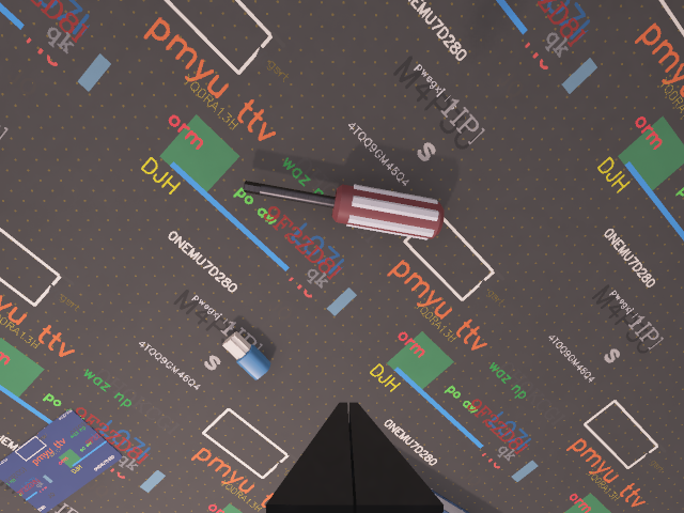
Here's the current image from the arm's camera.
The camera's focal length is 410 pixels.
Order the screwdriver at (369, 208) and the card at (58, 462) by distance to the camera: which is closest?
the screwdriver

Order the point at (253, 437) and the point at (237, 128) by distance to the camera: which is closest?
the point at (237, 128)

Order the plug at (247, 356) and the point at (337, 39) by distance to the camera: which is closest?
the point at (337, 39)

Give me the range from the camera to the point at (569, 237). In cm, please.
28.3 cm

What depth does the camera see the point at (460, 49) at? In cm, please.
25.0 cm

